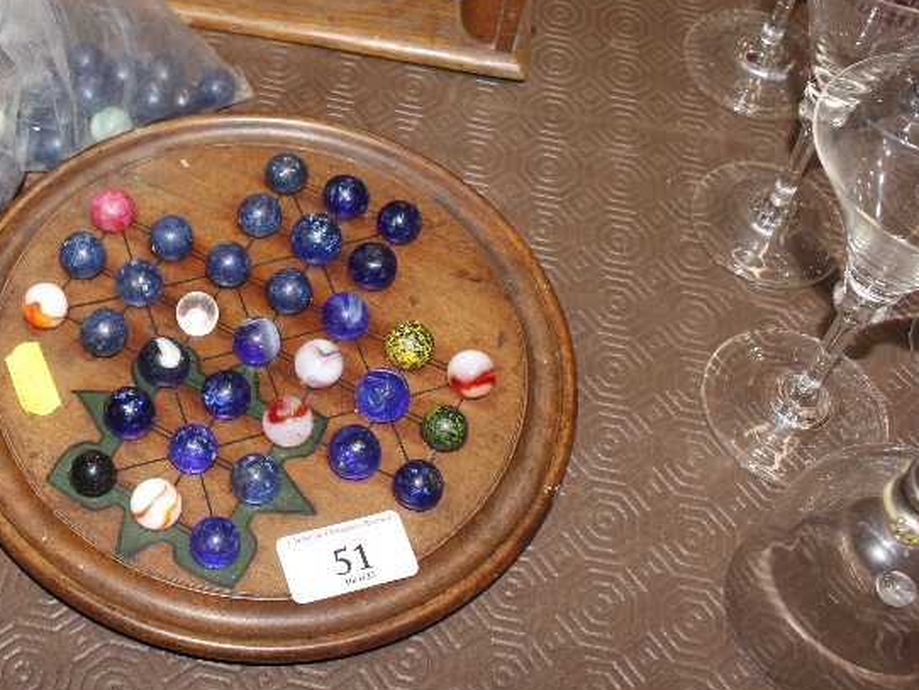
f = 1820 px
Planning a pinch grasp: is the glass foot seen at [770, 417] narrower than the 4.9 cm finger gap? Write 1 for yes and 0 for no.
0
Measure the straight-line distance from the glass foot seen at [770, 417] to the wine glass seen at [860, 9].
16.0 cm
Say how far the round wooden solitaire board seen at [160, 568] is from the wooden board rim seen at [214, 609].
2.4 cm
